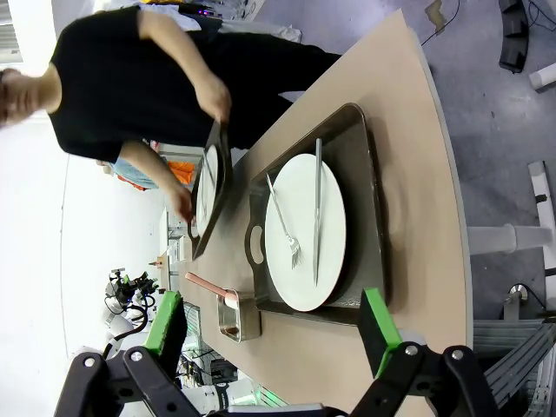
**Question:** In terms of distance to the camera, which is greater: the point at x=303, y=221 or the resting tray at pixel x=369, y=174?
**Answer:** the point at x=303, y=221

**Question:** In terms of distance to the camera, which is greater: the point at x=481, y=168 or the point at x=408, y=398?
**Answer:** the point at x=481, y=168

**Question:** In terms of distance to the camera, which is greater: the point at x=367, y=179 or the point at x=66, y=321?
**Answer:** the point at x=66, y=321

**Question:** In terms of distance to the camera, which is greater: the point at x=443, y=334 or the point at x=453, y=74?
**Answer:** the point at x=453, y=74

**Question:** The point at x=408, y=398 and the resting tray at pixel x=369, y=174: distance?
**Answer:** about 28.0 centimeters

